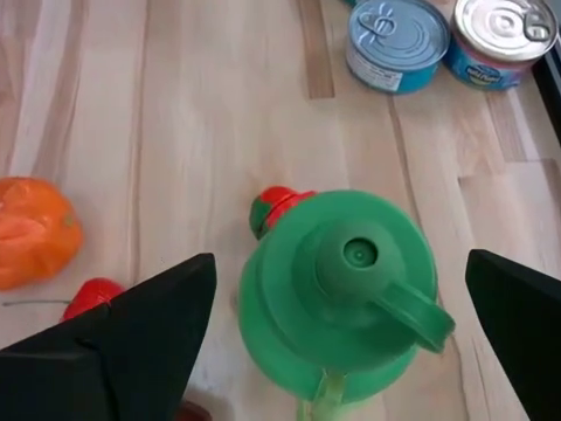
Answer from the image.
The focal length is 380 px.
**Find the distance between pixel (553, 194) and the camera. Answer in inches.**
11.2 inches.

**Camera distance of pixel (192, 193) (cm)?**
About 30.1 centimetres.

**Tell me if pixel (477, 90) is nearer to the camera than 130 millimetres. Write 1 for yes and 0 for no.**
0

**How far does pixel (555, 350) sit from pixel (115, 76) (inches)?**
Straight line: 14.4 inches.

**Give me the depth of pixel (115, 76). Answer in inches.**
13.5 inches, roughly.

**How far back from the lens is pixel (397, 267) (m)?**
Looks like 0.085 metres.

